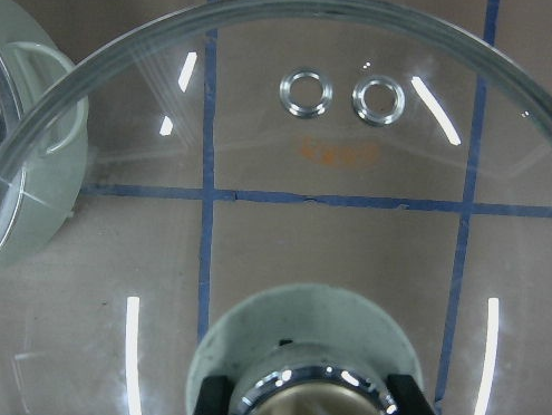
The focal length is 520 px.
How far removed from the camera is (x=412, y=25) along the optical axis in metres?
0.185

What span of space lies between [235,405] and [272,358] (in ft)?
0.055

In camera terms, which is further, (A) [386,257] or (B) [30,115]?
(A) [386,257]

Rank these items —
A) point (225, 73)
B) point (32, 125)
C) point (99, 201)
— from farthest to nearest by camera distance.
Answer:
point (99, 201), point (225, 73), point (32, 125)

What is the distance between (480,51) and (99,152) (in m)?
0.303

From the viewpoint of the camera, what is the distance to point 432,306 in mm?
492

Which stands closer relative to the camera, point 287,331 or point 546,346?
point 287,331

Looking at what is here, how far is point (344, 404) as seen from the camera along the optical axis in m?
0.130

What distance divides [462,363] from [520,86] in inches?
15.11

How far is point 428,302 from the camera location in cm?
49.2

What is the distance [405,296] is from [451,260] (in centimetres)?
5.4

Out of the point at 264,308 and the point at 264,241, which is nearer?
the point at 264,308

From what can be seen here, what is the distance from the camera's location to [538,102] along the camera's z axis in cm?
18.9

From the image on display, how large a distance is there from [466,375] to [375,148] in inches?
9.58

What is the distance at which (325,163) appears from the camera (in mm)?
464

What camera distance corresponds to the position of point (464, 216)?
18.78 inches

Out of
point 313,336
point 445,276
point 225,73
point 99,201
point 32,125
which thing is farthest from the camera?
point 445,276

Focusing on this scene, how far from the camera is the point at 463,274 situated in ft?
1.599

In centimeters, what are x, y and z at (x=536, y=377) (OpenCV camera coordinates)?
(25.7, 16.8, 50.6)

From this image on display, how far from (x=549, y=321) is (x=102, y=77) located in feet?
1.558

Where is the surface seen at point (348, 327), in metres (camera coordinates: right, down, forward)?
(0.022, 0.037, 0.158)

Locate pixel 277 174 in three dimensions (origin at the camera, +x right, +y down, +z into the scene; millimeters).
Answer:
(1, -30, 465)

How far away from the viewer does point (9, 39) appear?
0.333 meters
